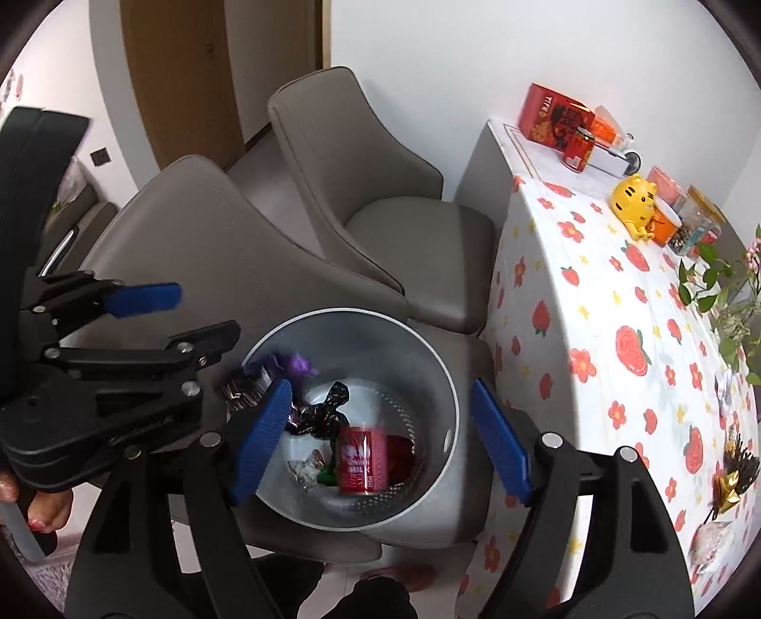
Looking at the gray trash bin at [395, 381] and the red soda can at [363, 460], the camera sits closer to the red soda can.
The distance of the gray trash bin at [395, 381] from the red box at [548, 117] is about 29.9 inches.
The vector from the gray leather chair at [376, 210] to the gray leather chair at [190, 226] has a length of 25.5 inches.
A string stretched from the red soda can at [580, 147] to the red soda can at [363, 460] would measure 32.0 inches.
